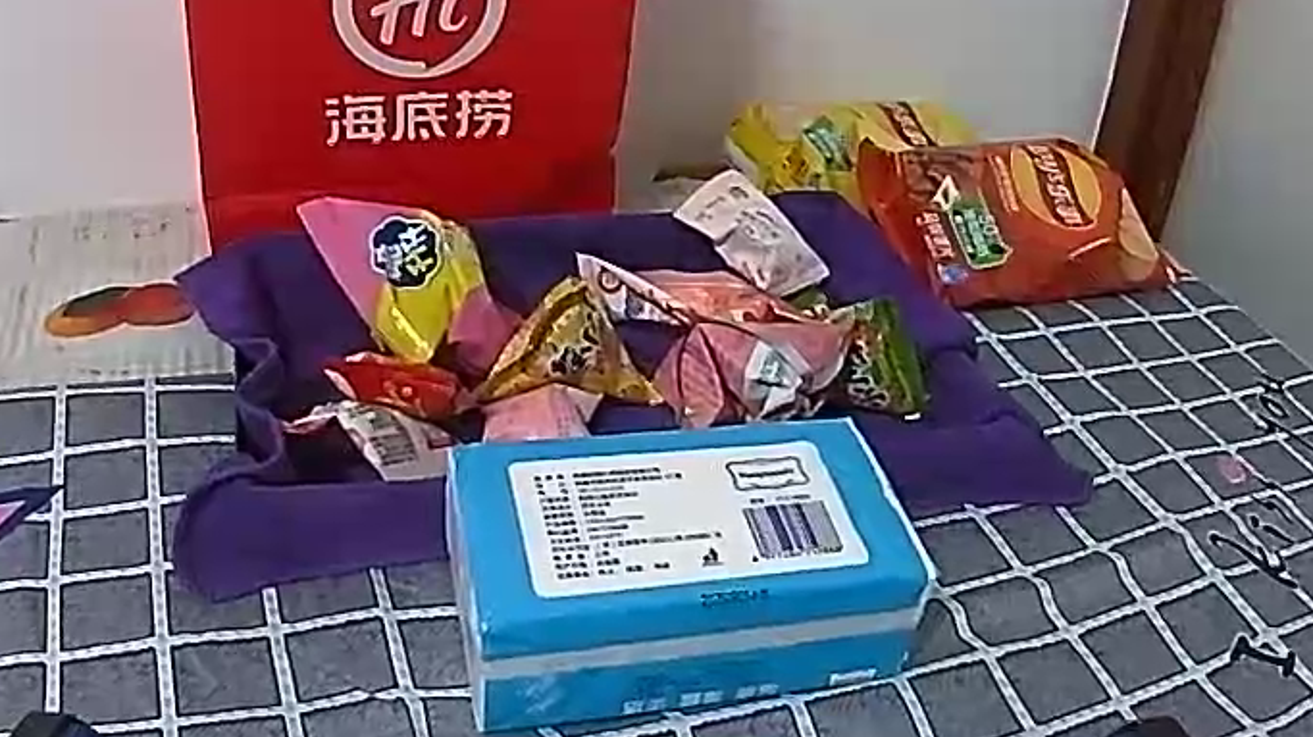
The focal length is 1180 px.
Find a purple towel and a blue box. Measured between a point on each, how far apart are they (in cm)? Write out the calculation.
Purple towel: pixel (285, 508), depth: about 42.8 cm
Blue box: pixel (734, 560), depth: about 38.7 cm
Difference in the image plane: about 16.2 cm
Depth difference = 42.8 - 38.7 = 4.1 cm
Straight-line distance = sqrt(difference in the image plane^2 + depth difference^2) = sqrt(16.2^2 + 4.1^2) = 16.7 cm
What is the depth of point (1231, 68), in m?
0.792
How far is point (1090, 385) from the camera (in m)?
0.590
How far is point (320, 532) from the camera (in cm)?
43.3
